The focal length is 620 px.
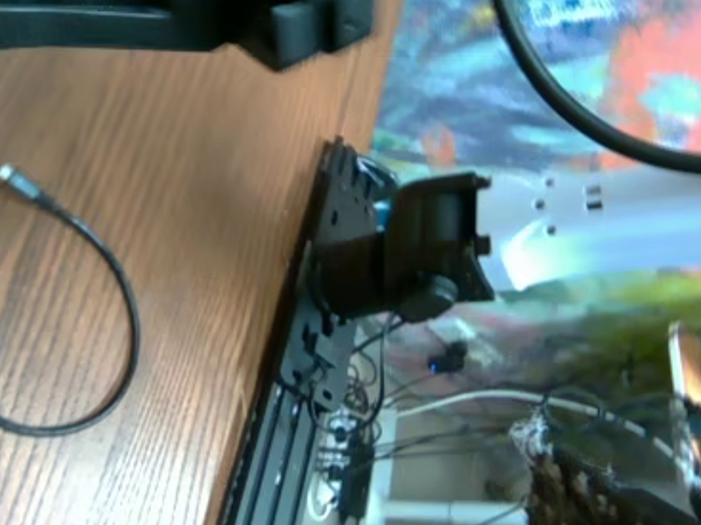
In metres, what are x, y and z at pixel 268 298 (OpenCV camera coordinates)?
(-0.066, 0.029, 0.491)

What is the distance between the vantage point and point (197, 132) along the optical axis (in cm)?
47.0

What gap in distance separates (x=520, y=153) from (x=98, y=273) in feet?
2.95

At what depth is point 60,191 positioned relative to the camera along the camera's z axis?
0.37 m

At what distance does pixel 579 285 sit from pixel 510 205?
1.12m

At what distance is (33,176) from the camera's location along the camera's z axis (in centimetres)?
35.6

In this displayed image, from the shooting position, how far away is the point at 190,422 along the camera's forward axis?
0.41 metres

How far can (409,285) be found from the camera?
16.33 inches

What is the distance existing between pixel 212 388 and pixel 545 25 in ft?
2.48

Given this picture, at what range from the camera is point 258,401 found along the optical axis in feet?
1.47

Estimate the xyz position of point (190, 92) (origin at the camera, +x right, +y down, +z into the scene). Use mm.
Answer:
(-126, -134, 474)

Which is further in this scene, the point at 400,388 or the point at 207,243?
the point at 400,388

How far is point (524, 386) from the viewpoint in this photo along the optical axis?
1837mm

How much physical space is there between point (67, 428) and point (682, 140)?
3.288 ft

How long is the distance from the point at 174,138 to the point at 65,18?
0.32m

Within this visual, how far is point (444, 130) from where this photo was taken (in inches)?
44.36

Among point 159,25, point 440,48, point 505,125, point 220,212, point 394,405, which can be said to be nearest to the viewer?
point 159,25

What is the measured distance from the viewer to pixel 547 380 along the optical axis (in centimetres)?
178.1

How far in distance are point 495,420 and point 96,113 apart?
1.57 metres

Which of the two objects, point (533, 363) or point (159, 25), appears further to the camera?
point (533, 363)

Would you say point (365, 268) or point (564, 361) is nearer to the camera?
point (365, 268)

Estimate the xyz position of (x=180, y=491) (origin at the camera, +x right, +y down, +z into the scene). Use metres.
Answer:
(-0.110, 0.148, 0.391)

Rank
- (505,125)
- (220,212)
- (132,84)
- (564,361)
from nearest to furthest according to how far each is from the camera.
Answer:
(132,84), (220,212), (505,125), (564,361)
